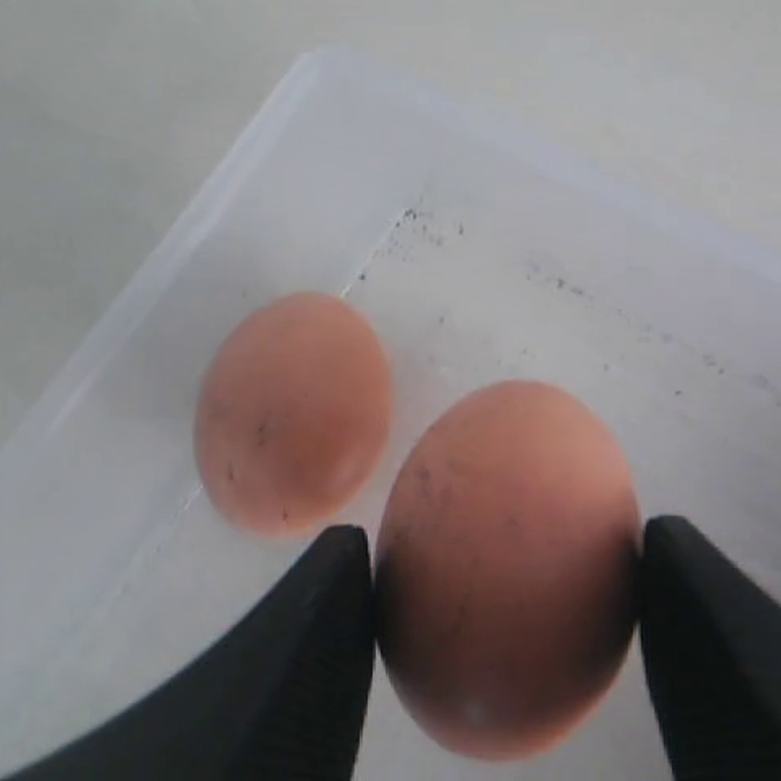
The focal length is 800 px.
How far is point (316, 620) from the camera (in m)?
0.09
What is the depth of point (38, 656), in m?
0.22
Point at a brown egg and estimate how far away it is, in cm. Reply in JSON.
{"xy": [508, 544], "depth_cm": 10.4}
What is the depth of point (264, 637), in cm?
8.5
